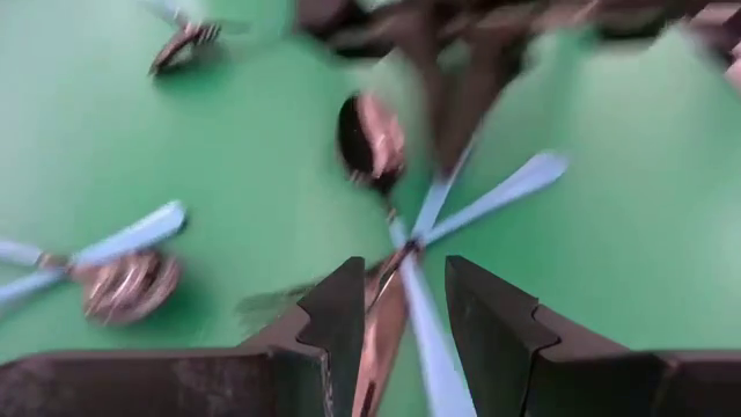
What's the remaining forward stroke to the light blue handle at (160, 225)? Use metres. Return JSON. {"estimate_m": 0.098}
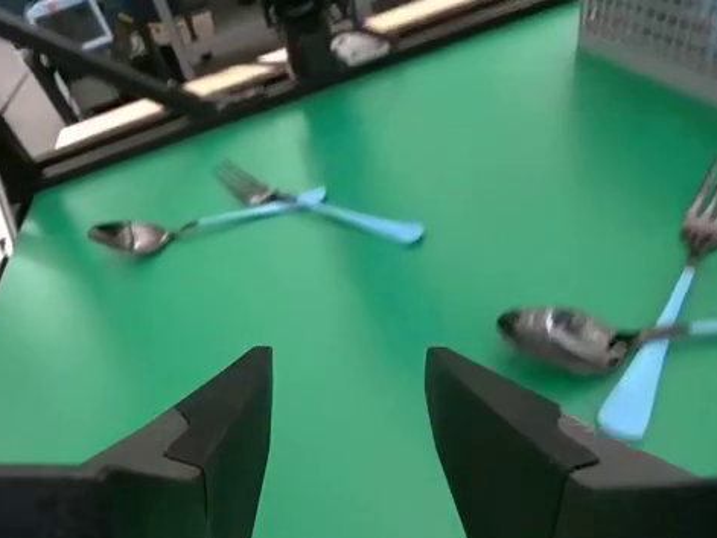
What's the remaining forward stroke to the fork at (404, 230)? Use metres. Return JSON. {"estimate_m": 0.244}
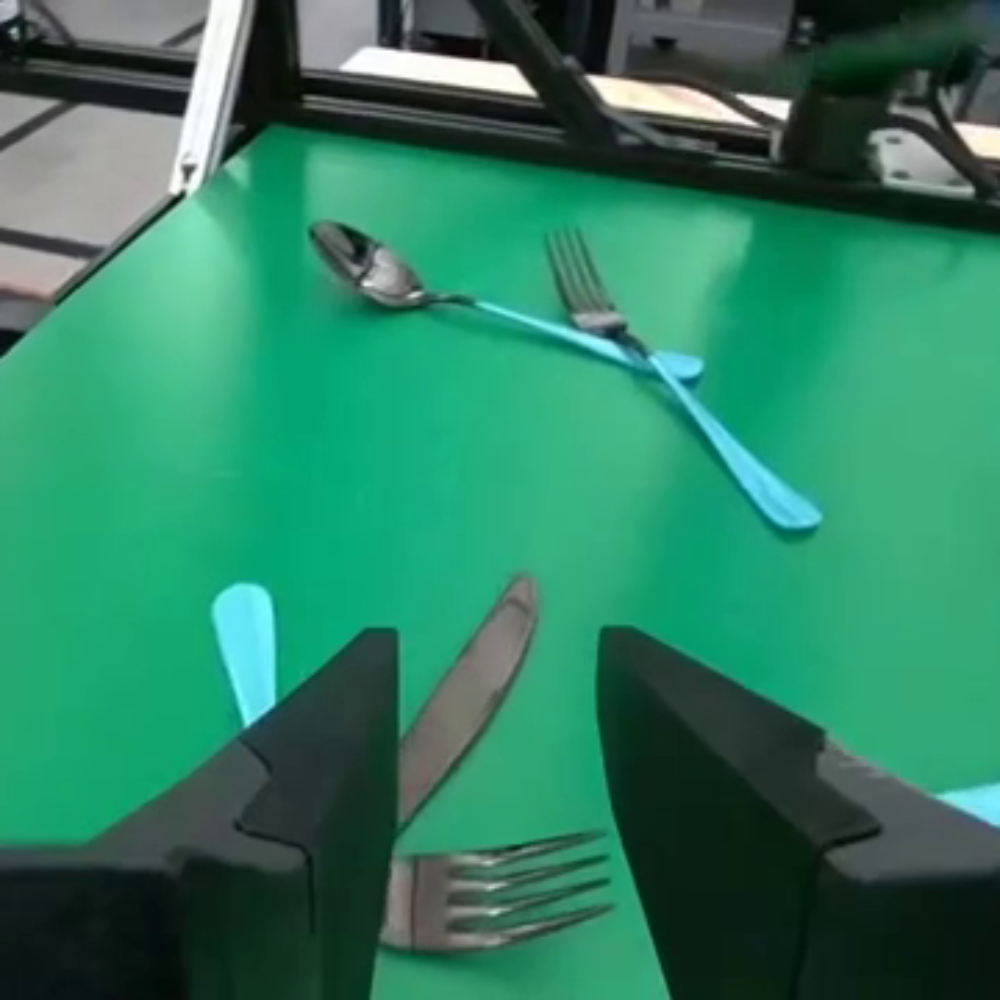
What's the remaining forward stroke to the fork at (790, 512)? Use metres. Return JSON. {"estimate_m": 0.226}
